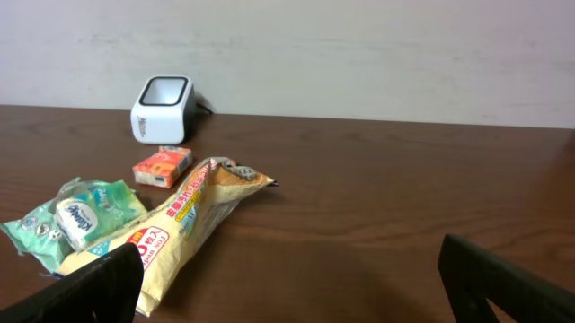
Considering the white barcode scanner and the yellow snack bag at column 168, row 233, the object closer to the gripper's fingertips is the yellow snack bag.
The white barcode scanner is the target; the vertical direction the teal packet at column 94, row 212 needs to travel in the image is up.
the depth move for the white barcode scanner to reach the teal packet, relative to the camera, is closer
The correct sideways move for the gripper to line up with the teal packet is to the left.
